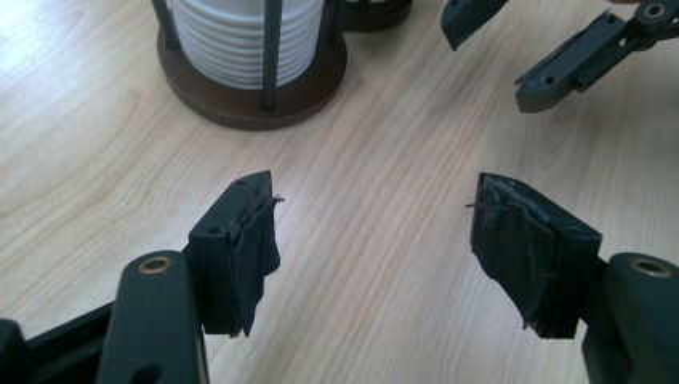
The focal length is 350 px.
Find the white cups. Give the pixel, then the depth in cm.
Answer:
(233, 40), 15.7 cm

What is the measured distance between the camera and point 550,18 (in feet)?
0.941

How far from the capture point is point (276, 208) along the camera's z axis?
6.95 inches

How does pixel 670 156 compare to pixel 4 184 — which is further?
pixel 670 156

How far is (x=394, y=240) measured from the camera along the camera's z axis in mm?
182

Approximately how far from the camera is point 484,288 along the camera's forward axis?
0.591ft

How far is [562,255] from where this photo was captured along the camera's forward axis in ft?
0.227

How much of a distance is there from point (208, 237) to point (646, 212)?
27.0 cm

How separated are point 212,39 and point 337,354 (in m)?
0.153

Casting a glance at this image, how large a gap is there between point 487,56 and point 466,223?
0.445 feet

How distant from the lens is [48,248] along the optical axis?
15.0cm

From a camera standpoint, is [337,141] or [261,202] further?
[337,141]

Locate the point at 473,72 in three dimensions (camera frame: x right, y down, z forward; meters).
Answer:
(0.094, -0.084, 0.243)

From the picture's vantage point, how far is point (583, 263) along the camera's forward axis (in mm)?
69

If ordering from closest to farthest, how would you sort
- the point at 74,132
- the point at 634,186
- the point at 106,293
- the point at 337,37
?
1. the point at 106,293
2. the point at 74,132
3. the point at 337,37
4. the point at 634,186

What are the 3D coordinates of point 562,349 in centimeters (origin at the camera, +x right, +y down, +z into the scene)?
(11.3, 8.0, 17.5)

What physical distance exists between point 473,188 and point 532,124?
0.244 feet

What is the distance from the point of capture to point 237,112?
182 mm
